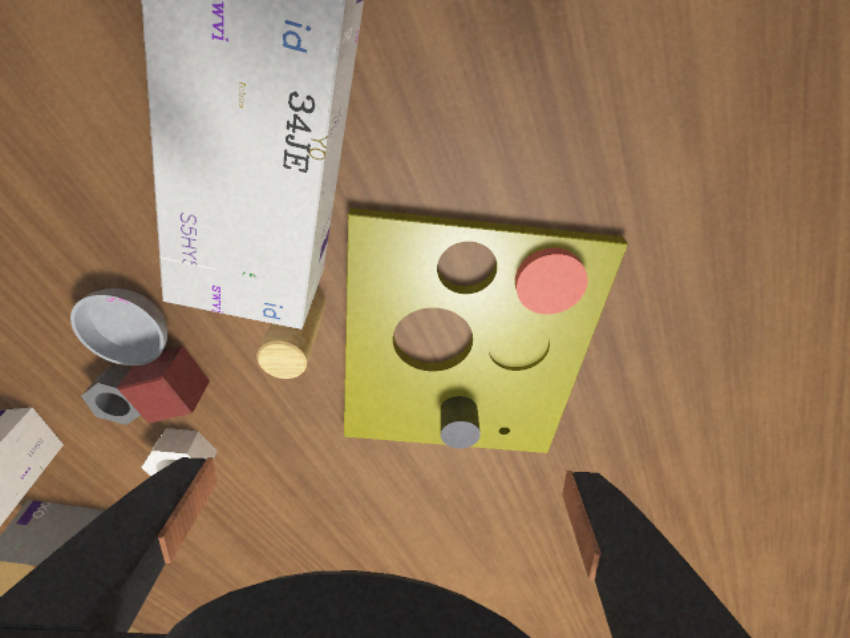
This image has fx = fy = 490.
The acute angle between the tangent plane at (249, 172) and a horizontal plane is 0 degrees.
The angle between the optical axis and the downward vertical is 35 degrees.
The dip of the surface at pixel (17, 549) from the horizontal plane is 90 degrees.
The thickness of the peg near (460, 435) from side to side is 2.5 centimeters.
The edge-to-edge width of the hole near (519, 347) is 3.6 centimeters.
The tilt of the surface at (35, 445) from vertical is 0 degrees.
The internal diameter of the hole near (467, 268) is 3.2 centimeters.
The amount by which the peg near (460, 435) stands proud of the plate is 2.1 centimeters.
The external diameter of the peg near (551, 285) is 3.7 centimeters.
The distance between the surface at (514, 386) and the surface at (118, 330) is 24.1 centimeters.
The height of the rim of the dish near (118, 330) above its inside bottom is 1.0 centimeters.
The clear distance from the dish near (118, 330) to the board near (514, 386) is 10.3 centimeters.
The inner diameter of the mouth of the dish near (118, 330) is 4.6 centimeters.
